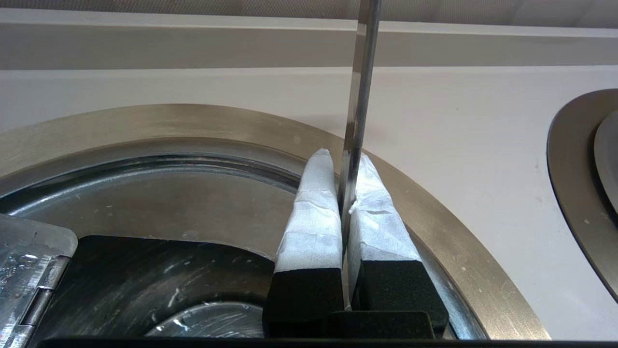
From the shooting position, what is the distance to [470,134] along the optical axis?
21.6 centimetres

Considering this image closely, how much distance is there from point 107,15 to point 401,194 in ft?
0.683

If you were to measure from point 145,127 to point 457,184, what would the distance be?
0.181m

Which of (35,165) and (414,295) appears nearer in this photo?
(414,295)

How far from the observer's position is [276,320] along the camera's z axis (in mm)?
69

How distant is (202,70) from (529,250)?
23.1 centimetres

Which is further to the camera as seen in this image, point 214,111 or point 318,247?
point 214,111

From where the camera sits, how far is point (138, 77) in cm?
21.0

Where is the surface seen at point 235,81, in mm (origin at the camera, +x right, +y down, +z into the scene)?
(-52, -68, 221)

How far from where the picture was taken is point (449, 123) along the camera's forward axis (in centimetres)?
22.0

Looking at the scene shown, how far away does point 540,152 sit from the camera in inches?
8.32

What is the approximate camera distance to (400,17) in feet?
0.827

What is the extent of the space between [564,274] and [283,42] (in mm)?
218

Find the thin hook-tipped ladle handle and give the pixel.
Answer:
(358, 97)

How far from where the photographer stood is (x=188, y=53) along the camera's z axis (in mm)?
215

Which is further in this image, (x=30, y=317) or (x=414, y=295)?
(x=30, y=317)

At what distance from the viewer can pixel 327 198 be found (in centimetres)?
10.2

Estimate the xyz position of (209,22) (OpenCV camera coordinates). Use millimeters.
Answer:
(-66, -102, 207)
